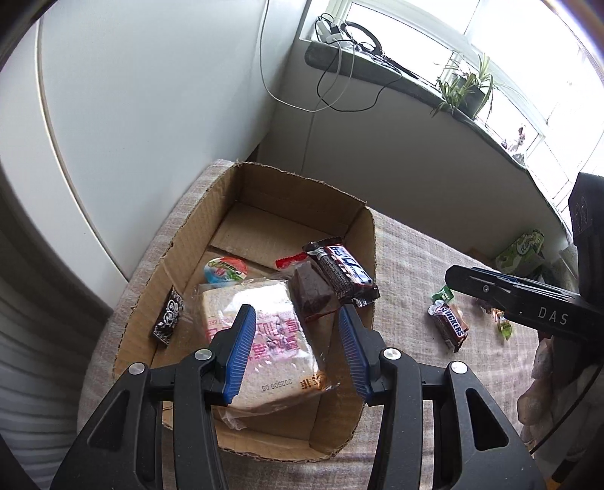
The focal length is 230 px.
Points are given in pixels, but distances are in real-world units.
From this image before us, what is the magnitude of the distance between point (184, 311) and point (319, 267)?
0.438ft

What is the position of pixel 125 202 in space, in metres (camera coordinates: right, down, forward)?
(-0.163, -0.045, 0.172)

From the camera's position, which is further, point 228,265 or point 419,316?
point 419,316

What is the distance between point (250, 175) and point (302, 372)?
0.709 ft

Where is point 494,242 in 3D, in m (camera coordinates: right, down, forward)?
(0.876, -0.033, 0.760)

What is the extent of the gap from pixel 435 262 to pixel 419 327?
132mm

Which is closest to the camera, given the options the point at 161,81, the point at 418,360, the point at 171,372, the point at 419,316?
the point at 171,372

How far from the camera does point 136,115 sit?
5.41 inches

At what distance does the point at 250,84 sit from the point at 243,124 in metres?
0.091

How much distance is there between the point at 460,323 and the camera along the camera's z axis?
25.8 centimetres

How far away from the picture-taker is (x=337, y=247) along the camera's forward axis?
8.42 inches

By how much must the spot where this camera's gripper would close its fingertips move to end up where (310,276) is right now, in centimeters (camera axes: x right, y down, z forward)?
(1.2, -1.1, 8.2)

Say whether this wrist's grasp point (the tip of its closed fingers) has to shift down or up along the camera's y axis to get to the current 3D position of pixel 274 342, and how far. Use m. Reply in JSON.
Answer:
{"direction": "down", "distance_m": 0.035}

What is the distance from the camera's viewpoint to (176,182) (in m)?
0.264

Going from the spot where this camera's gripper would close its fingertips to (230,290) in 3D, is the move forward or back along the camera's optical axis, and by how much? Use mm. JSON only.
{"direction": "forward", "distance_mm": 58}

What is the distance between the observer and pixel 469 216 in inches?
27.96

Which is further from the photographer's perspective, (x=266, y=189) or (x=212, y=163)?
(x=212, y=163)

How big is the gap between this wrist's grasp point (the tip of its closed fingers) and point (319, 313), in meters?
0.079

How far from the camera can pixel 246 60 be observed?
0.909ft

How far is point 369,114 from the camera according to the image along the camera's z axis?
55.1 centimetres

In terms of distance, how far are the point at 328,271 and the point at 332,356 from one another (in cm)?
8.2

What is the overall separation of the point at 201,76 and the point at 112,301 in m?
0.267

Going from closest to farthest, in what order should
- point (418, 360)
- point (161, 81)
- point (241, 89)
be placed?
1. point (161, 81)
2. point (418, 360)
3. point (241, 89)

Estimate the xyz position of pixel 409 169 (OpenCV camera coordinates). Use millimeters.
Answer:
(355, -257, 649)

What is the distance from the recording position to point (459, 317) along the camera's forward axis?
26.2 centimetres

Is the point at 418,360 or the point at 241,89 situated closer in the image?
the point at 418,360

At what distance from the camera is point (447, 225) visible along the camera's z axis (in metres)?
0.774
